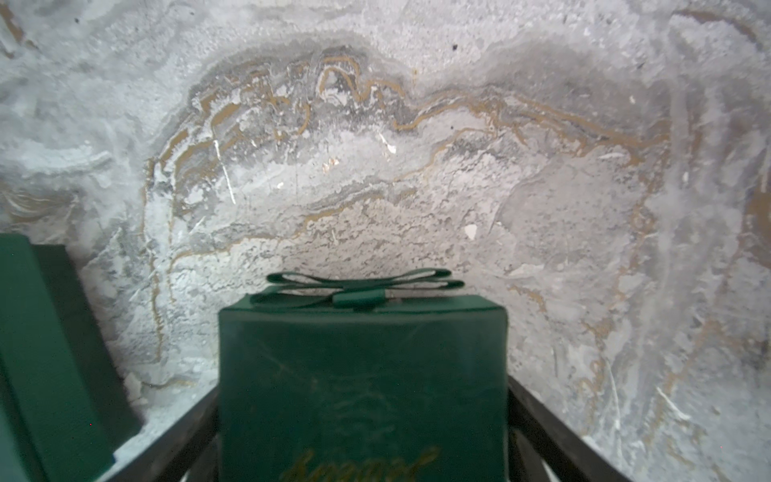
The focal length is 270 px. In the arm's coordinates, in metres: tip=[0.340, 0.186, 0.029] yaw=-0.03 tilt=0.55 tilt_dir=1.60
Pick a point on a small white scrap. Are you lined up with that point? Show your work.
Small white scrap: at (681, 415)
Where the gripper would land: (373, 369)
Gap right in the picture ≈ 0.128 m
Gap up in the picture ≈ -0.015 m
Picture right, in the arm's axes = (cos(yaw), sin(yaw)) = (cos(-0.03), sin(-0.03)) = (1.000, -0.030)
Picture up, in the arm's axes = (-sin(yaw), cos(yaw)) = (0.030, 1.000)
Move = gap right * picture right + gap up * picture up = 0.128 * (1.000, -0.030) + (-0.015) * (0.030, 1.000) = (0.128, -0.019) m
Goal = tip + move = (0.340, 0.186) + (0.128, -0.019) = (0.468, 0.167) m
Length of the move = sqrt(0.128^2 + (-0.019)^2) = 0.129 m
Lined up (within 0.02 m)? 0.129 >= 0.02, so no
